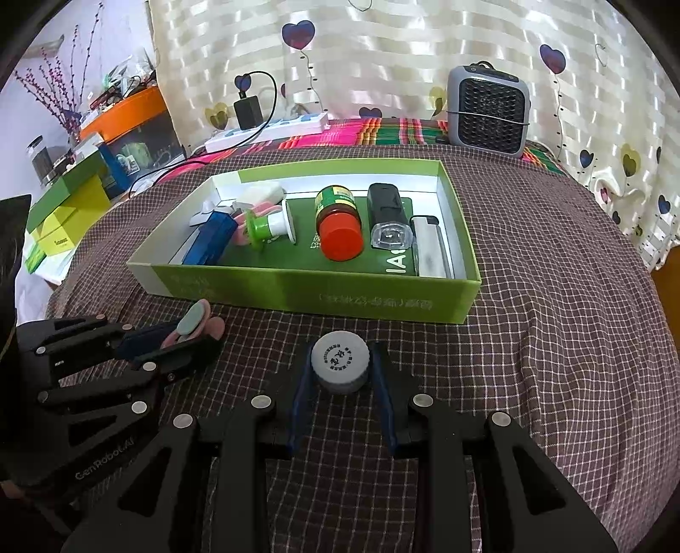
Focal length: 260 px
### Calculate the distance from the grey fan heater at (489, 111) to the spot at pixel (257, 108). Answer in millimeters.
~416 mm.

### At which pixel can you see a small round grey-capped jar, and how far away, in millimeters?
(340, 355), 113 mm

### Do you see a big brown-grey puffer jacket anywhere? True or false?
False.

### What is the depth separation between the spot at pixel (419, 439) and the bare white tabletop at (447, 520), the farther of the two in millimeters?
I can't see the bare white tabletop here.

